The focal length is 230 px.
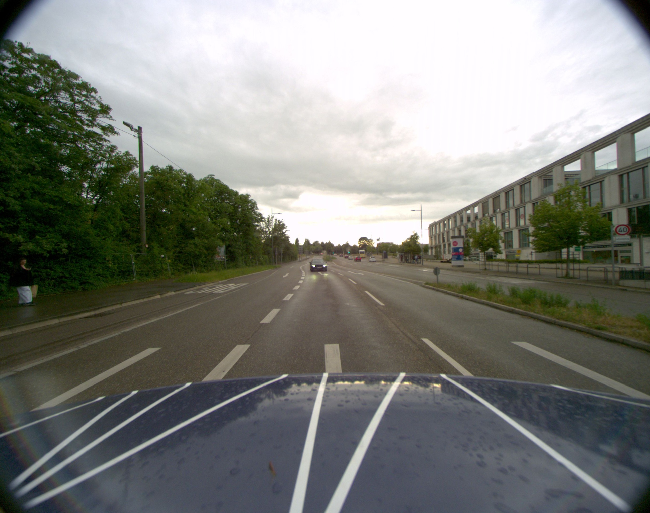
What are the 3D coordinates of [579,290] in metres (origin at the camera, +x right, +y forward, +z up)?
(12.71, 11.47, -1.59)

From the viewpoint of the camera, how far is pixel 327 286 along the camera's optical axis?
12.6m

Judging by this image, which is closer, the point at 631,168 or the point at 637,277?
the point at 637,277

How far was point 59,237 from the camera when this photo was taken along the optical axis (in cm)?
1052

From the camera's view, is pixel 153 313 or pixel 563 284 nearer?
pixel 153 313

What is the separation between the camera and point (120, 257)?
1434 cm

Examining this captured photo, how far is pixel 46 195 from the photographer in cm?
1021

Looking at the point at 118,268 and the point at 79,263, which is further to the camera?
the point at 118,268

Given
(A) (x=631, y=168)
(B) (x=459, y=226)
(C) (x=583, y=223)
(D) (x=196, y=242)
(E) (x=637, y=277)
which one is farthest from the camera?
(B) (x=459, y=226)

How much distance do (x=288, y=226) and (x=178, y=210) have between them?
42.0 m

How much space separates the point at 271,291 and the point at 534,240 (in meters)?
18.7

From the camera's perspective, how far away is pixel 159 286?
552 inches

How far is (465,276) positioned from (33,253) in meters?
26.2

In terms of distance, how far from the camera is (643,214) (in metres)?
23.5

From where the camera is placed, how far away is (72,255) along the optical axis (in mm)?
11729

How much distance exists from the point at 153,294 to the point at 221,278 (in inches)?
256

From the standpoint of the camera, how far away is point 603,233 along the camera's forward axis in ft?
47.0

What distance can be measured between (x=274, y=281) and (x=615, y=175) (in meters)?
39.3

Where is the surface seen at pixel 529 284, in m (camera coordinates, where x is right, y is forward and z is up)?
(12.29, 13.79, -1.56)

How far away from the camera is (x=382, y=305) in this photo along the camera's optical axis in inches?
294

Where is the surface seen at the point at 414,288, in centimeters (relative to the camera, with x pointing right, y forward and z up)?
(448, 1164, -149)

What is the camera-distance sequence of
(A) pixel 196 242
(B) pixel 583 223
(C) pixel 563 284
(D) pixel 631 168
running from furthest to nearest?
(D) pixel 631 168
(A) pixel 196 242
(B) pixel 583 223
(C) pixel 563 284

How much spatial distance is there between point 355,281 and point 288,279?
5665mm
